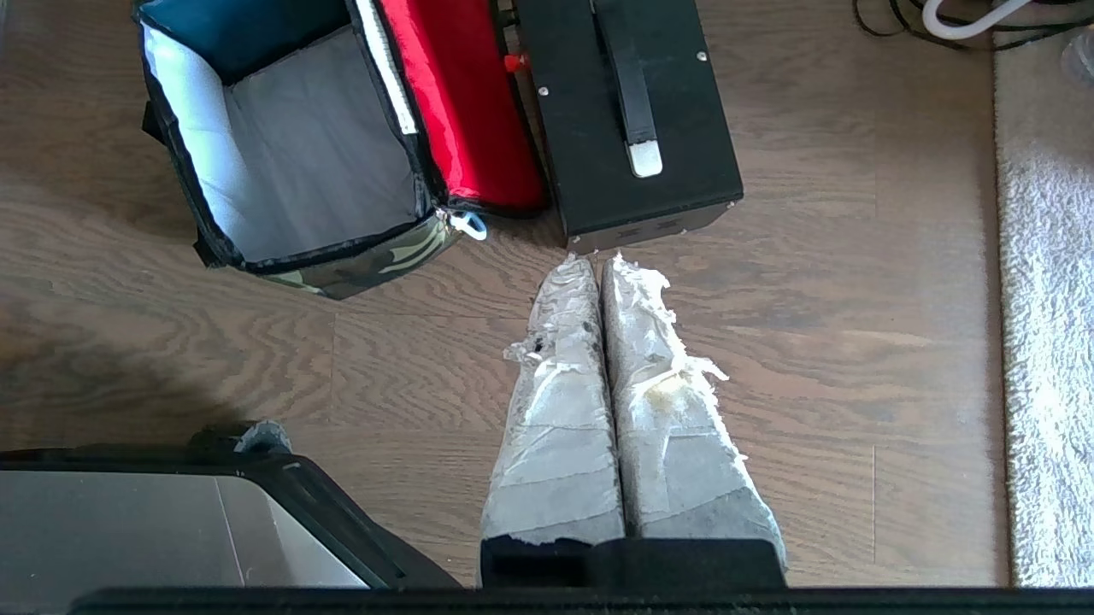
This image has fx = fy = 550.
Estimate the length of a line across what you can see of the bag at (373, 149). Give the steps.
Physical size: about 36.3 cm
Opposite edges: (167, 149), (533, 149)
Size in the image = 533 - 167 = 366 px
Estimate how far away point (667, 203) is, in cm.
48.9
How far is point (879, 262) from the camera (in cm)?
62.2
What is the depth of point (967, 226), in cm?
62.3
